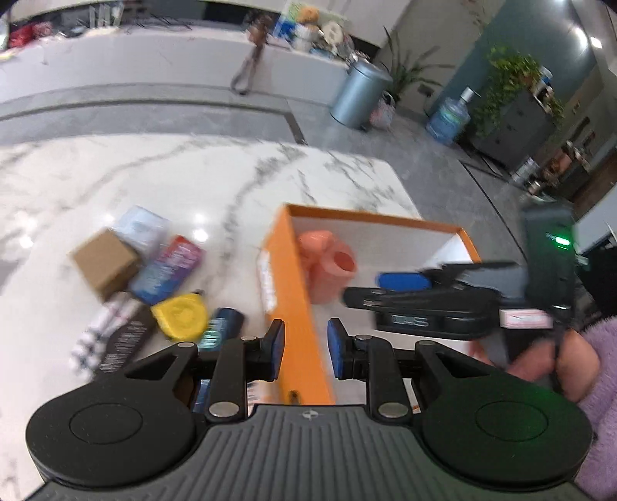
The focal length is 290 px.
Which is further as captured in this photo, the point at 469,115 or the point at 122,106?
the point at 469,115

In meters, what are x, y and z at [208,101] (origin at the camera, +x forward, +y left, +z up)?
(1.200, 0.501, 0.770)

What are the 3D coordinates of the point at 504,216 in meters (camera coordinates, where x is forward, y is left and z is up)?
(1.842, -1.507, 0.325)

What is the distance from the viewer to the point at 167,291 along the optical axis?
0.27 m

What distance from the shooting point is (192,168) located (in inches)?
15.37

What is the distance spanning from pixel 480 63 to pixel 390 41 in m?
0.83

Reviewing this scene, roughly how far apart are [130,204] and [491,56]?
8.194ft

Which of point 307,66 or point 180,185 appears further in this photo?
point 307,66

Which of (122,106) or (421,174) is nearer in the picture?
(122,106)

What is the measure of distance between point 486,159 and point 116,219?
118.98 inches

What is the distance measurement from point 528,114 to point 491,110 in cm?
41.9

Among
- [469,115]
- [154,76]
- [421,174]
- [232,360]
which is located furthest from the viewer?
[469,115]

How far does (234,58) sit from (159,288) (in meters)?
1.42

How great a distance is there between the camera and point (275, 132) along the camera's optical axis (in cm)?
124.0

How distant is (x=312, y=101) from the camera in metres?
1.53

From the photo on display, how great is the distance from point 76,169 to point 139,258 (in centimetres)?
22.8

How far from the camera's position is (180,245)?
300 mm

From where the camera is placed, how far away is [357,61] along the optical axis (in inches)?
55.22

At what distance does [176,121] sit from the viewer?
1039 mm

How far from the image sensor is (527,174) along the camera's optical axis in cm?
242.2

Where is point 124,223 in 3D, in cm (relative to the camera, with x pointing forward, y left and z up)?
(26.6, 20.3, 3.8)

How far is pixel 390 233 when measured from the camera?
323 mm

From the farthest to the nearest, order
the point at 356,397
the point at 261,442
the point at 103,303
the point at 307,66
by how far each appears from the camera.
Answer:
the point at 307,66 > the point at 356,397 > the point at 103,303 > the point at 261,442
